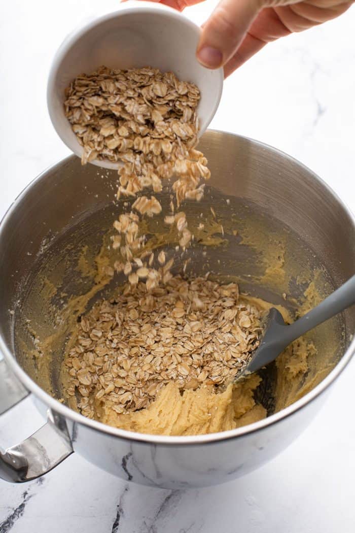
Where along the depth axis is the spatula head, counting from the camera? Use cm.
51.9
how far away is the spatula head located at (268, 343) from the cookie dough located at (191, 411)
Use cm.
6.6
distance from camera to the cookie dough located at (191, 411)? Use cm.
51.9
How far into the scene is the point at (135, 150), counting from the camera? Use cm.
47.7
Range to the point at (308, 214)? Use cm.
51.3
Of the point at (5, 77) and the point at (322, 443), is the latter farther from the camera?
No
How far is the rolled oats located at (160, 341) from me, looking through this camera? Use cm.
56.5
